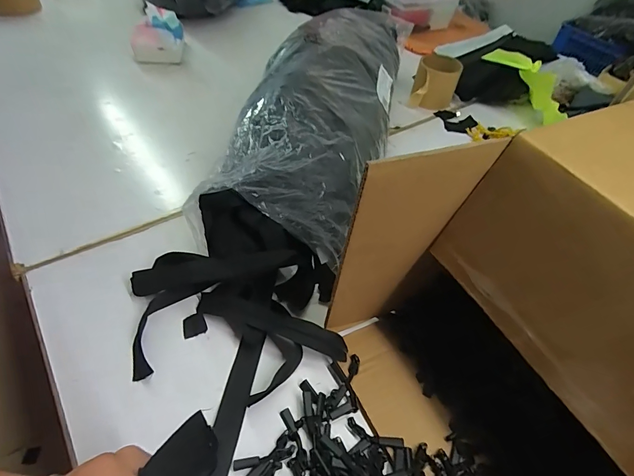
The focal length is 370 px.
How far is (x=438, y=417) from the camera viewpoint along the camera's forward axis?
0.370 m

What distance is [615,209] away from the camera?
0.754 feet

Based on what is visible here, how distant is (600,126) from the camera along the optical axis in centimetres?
28.2

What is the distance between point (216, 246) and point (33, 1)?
89.7cm

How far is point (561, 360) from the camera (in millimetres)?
261

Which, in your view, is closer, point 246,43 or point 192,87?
point 192,87

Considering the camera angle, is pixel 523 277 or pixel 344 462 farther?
pixel 344 462

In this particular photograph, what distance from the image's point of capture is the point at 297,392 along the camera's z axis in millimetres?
380

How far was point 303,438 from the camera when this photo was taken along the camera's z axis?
350 mm

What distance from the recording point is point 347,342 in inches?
16.34

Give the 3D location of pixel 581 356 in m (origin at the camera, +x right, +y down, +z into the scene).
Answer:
(0.181, 0.081, 0.251)

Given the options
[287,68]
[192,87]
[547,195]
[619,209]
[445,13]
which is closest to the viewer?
[619,209]

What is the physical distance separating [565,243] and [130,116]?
0.947 m

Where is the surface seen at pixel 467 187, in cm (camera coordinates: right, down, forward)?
(11.9, -3.9, 29.4)

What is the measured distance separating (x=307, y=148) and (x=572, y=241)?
26.2 cm

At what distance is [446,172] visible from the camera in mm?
265

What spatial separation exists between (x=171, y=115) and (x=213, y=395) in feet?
2.476

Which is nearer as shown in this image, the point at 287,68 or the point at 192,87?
the point at 287,68

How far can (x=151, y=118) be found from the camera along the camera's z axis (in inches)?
35.72

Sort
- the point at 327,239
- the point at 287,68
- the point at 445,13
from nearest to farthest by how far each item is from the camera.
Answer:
the point at 327,239 < the point at 287,68 < the point at 445,13

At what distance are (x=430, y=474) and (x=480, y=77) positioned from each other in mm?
802

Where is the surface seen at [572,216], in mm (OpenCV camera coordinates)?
(171, -14, 249)

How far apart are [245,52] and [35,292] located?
0.904 meters
